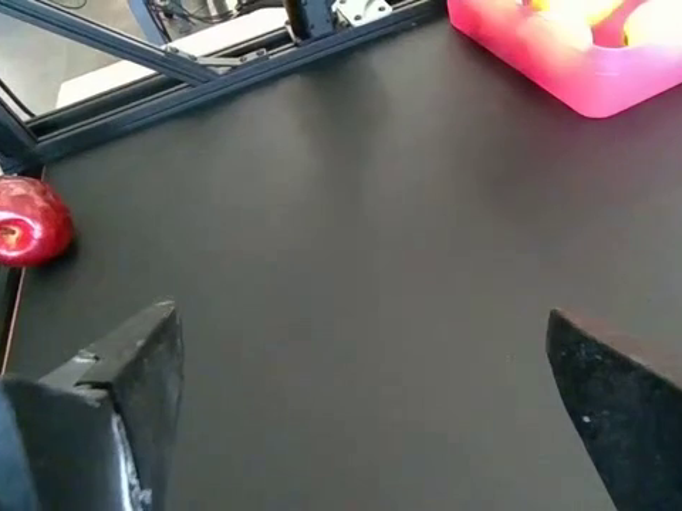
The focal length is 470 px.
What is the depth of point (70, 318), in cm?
36.3
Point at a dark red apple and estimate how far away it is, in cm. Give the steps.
Position in the image: (19, 224)
Opposite edges: (19, 176), (19, 266)
Span in the image = 266 - 176 = 90 px
Physical span ~ 7.5 cm
Distance = focal length * physical span / span in the image = 470 * 7.5 / 90 = 39.2 cm
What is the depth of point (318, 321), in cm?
31.6
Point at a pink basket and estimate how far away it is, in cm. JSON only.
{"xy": [613, 57], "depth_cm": 34.5}
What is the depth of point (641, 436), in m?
0.08
